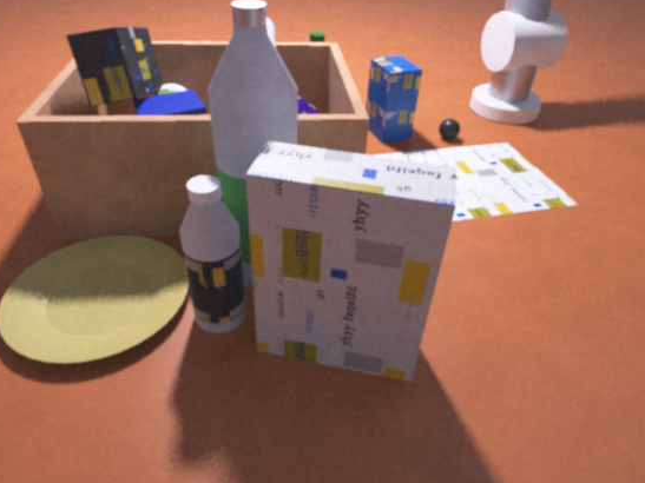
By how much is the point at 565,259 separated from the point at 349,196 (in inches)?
16.63

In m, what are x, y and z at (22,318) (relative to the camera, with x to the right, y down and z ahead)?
(-0.322, 0.083, 0.518)

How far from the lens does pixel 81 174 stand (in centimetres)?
58.1

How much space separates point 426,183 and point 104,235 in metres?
0.459

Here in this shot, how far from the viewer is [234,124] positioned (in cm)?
44.9

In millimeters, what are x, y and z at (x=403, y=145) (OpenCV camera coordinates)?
(151, -179, 888)

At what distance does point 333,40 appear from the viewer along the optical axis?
1.377 meters

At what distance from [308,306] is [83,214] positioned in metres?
0.351

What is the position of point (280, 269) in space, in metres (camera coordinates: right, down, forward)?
(-0.038, 0.025, 0.430)

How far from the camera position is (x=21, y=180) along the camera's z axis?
745mm

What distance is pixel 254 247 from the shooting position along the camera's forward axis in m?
0.420

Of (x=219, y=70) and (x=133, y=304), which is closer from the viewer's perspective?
(x=219, y=70)

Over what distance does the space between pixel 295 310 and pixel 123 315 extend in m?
0.212

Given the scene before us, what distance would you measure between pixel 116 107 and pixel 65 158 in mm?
293

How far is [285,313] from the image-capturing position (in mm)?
465

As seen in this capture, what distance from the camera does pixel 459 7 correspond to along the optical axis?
1.759 metres

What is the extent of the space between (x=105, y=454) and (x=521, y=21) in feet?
3.071

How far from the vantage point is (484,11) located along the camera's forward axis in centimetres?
173.2

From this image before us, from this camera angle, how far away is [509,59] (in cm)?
89.9
